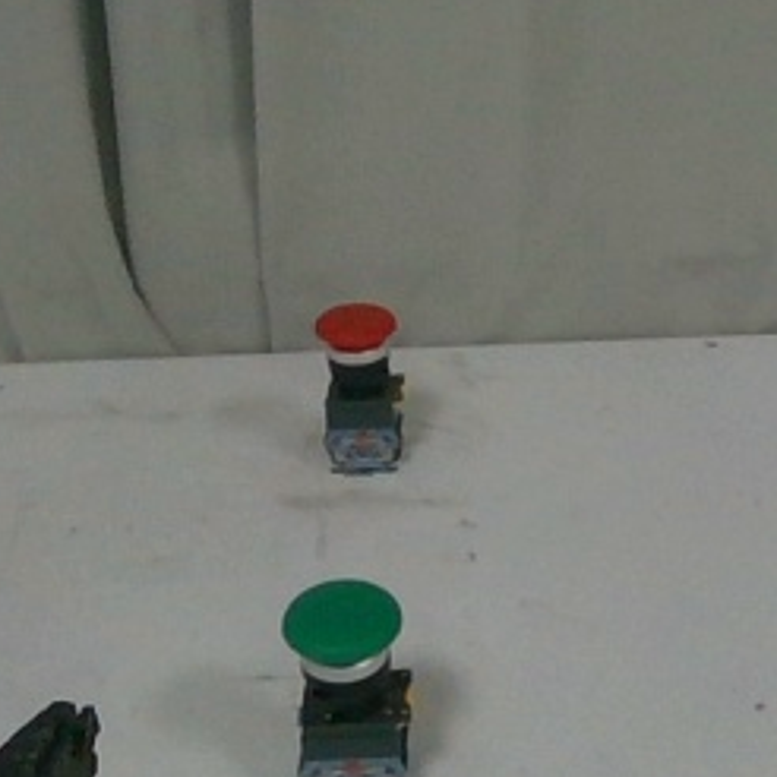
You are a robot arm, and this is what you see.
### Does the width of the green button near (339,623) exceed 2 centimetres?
Yes.

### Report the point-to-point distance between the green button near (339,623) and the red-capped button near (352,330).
21.3 centimetres.

